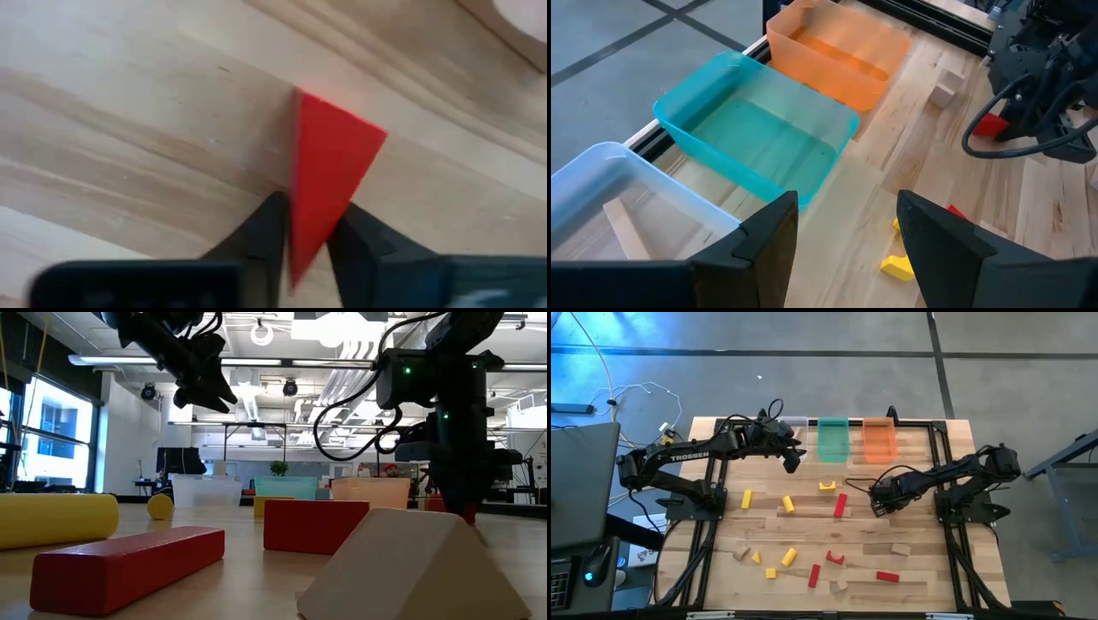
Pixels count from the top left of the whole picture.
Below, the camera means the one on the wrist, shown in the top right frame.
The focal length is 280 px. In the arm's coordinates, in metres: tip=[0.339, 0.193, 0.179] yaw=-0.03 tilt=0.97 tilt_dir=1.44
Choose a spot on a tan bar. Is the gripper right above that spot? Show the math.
Tan bar: at (623, 236)
Where the gripper would land: (807, 289)
Offset right in the image ~ -0.169 m
Offset up in the image ~ 0.035 m
Image right, in the arm's axes = (cos(yaw), sin(yaw)) = (cos(-0.03), sin(-0.03)) = (1.000, -0.030)
Image up, in the arm's axes = (-sin(yaw), cos(yaw)) = (0.030, 1.000)
Move = offset right * image right + offset up * image up = -0.169 * (1.000, -0.030) + 0.035 * (0.030, 1.000) = (-0.168, 0.040) m
Target = tip + move = (0.339, 0.193) + (-0.168, 0.040) = (0.171, 0.233) m
Length of the move = sqrt((-0.168)**2 + 0.040**2) = 0.173 m
Lined up (within 0.02 m)? 0.173 >= 0.02, so no
